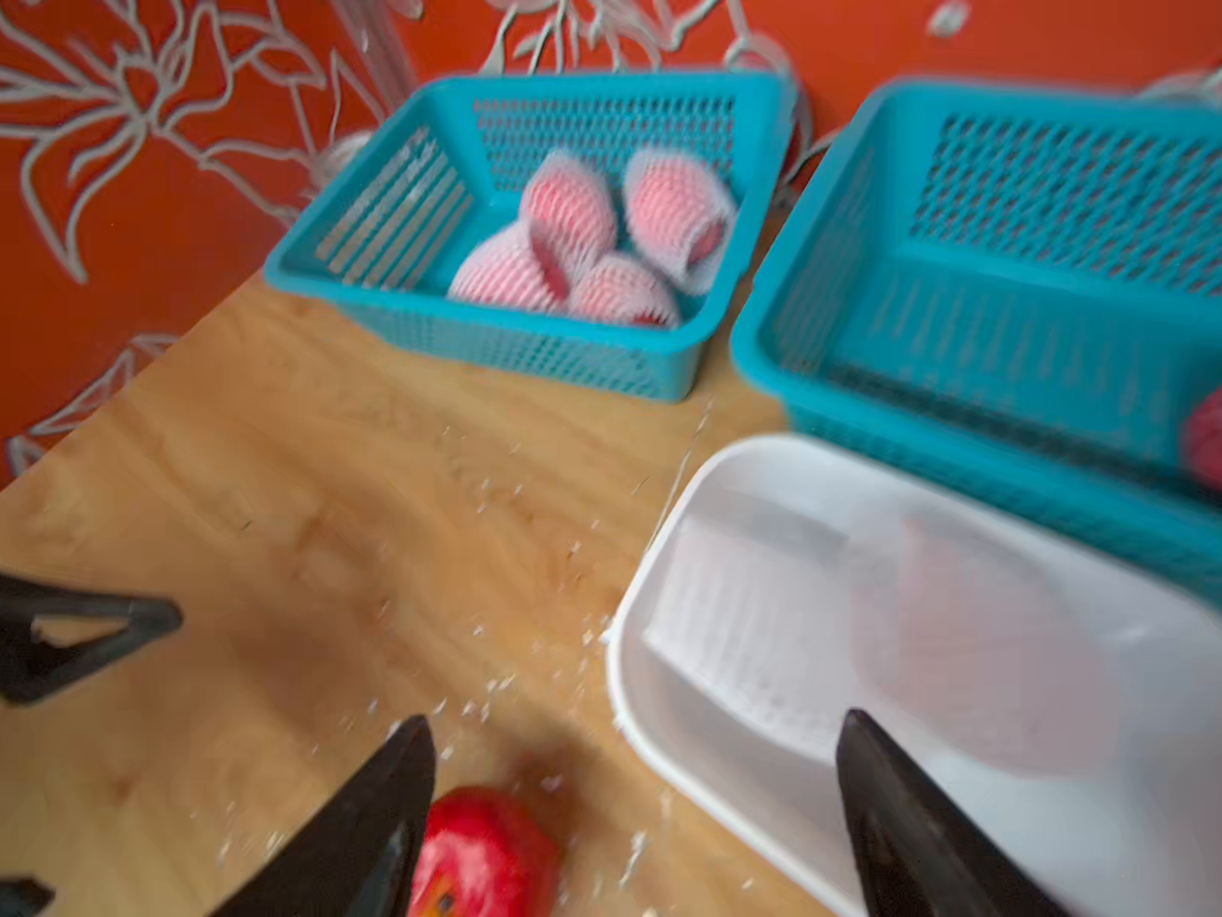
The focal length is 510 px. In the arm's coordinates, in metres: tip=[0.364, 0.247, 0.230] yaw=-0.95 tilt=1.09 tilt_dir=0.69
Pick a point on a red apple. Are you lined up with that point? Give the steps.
Red apple: pixel (489, 857)
Where the gripper would land, going straight down: (689, 793)
Offset right in the image ≈ -0.084 m
Offset up in the image ≈ -0.020 m
Image right, in the arm's axes = (cos(yaw), sin(yaw)) = (cos(-0.95), sin(-0.95)) = (0.582, -0.813)
Image up, in the arm's axes = (-sin(yaw), cos(yaw)) = (0.813, 0.582)
Move = offset right × image right + offset up × image up = -0.084 × (0.582, -0.813) + (-0.020) × (0.813, 0.582) = (-0.065, 0.057) m
Target = tip + move = (0.364, 0.247) + (-0.065, 0.057) = (0.299, 0.304) m
Distance to move = √((-0.065)² + 0.057²) = 0.086 m
Lined up (within 0.02 m)? 0.086 ≥ 0.02, so no
